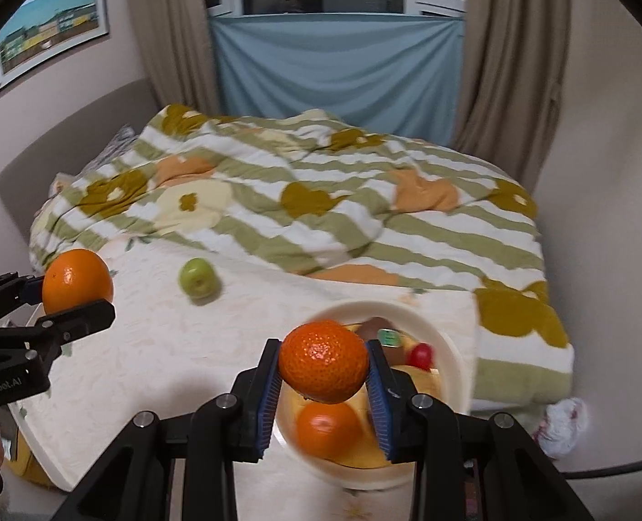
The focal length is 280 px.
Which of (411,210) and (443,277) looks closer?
(443,277)

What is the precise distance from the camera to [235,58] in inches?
48.40

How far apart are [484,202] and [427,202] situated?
0.708 feet

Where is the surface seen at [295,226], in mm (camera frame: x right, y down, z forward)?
(-61, -80, 654)

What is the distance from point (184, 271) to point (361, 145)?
2.922 feet

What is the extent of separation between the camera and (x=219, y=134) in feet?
3.009

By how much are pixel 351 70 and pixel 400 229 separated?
3.207 ft

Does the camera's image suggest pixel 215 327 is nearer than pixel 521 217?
Yes

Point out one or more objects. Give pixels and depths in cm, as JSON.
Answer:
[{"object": "white bowl", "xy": [451, 354], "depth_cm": 25.6}, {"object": "small orange", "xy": [323, 361], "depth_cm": 10.0}]

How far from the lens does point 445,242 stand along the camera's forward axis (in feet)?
2.223

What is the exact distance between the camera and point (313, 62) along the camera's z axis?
1.176m

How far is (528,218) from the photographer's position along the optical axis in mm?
710

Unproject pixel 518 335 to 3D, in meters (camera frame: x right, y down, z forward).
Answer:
(0.346, 0.125, 0.386)

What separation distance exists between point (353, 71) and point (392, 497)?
5.012ft

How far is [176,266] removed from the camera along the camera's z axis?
397 mm

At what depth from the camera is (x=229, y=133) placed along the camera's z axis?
0.936 meters

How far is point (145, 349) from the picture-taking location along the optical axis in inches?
11.77

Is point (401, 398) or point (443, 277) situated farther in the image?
point (443, 277)
